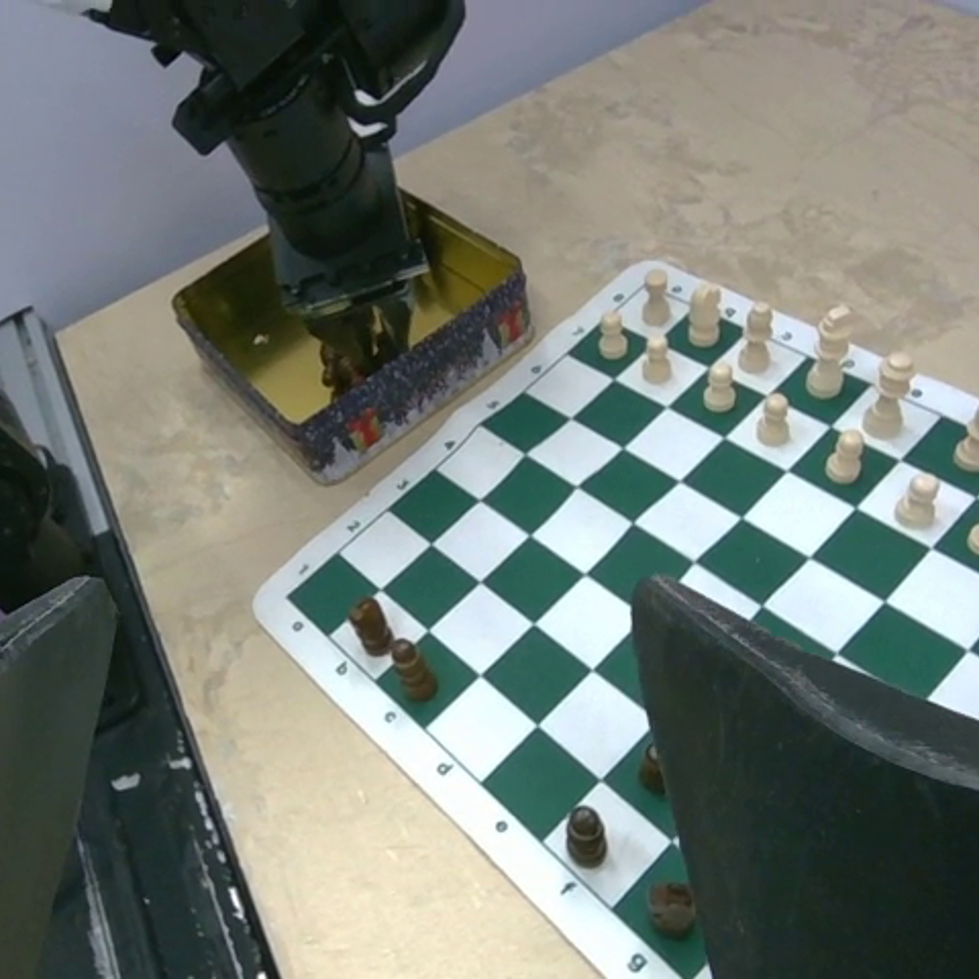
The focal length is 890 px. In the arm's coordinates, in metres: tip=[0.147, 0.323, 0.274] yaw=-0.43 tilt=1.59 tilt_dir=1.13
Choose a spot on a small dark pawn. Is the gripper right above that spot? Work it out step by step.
Small dark pawn: at (415, 672)
Where the gripper would land: (548, 961)
Gap right in the image ≈ -0.043 m
Gap up in the image ≈ 0.119 m
Image right, in the arm's axes = (cos(yaw), sin(yaw)) = (cos(-0.43), sin(-0.43)) = (0.909, -0.417)
Image up, in the arm's axes = (-sin(yaw), cos(yaw)) = (0.417, 0.909)
Move = gap right · image right + gap up · image up = -0.043 · (0.909, -0.417) + 0.119 · (0.417, 0.909) = (0.011, 0.126) m
Target = tip + move = (0.147, 0.323) + (0.011, 0.126) = (0.158, 0.449) m
Distance to move = √(0.011² + 0.126²) = 0.126 m
Lined up (within 0.02 m)? 0.126 ≥ 0.02, so no
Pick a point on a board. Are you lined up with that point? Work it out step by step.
Board: at (582, 488)
Where the gripper would land: (548, 961)
Gap right in the image ≈ 0.046 m
Gap up in the image ≈ 0.226 m
Image right, in the arm's axes = (cos(yaw), sin(yaw)) = (cos(-0.43), sin(-0.43)) = (0.909, -0.417)
Image up, in the arm's axes = (-sin(yaw), cos(yaw)) = (0.417, 0.909)
Move = gap right · image right + gap up · image up = 0.046 · (0.909, -0.417) + 0.226 · (0.417, 0.909) = (0.136, 0.186) m
Target = tip + move = (0.147, 0.323) + (0.136, 0.186) = (0.283, 0.509) m
Distance to move = √(0.136² + 0.186²) = 0.230 m
Lined up (within 0.02 m)? 0.230 ≥ 0.02, so no
